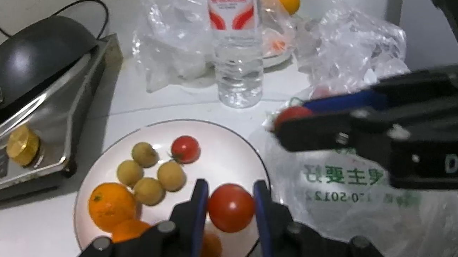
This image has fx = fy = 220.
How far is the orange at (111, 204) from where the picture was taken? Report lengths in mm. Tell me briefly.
The orange at (111, 204) has a depth from the camera of 144 mm.
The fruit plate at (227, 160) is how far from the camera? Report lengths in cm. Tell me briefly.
The camera is separated from the fruit plate at (227, 160) by 21 cm.
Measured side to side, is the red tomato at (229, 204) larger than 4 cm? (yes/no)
no
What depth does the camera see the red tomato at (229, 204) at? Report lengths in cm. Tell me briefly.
In this image, the depth of the red tomato at (229, 204) is roughly 11 cm.
